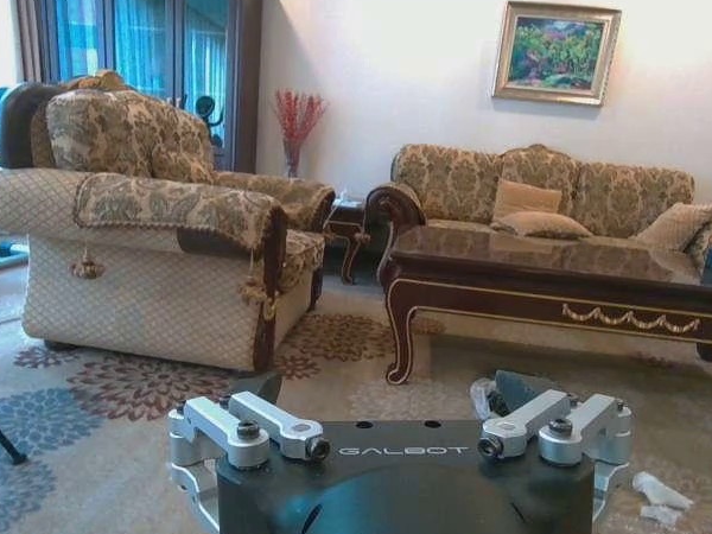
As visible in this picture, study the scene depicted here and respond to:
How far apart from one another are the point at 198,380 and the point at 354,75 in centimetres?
275.1

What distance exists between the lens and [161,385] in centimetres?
159.5

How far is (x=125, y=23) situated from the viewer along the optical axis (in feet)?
11.13

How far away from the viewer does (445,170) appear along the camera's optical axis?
3346 mm

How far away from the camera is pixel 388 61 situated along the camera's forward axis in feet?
11.60

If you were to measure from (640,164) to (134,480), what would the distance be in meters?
3.74

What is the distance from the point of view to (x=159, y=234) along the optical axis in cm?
143.4

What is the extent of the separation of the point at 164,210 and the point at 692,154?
144.86 inches

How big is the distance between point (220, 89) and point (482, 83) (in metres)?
1.93

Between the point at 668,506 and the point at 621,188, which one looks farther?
the point at 621,188

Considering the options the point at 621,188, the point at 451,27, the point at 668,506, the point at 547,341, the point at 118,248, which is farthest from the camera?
the point at 451,27

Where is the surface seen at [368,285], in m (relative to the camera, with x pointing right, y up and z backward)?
(0.084, -0.124, -3.121)

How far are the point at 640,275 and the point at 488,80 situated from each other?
2.37 m

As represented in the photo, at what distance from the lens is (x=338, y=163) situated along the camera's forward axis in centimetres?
373.1

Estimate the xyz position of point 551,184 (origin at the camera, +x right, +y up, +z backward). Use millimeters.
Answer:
(1377, 581, -3267)

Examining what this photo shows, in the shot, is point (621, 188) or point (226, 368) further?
point (621, 188)

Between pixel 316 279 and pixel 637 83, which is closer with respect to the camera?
pixel 316 279

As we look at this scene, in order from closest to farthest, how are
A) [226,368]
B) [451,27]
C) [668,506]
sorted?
[668,506] → [226,368] → [451,27]

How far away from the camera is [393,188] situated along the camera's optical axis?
2.81 meters

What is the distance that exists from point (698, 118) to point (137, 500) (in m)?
4.07

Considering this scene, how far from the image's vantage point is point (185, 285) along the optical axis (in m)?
1.60

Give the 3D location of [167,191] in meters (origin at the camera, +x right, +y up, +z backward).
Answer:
(-0.579, 0.232, -1.448)

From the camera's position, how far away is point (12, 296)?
7.522ft
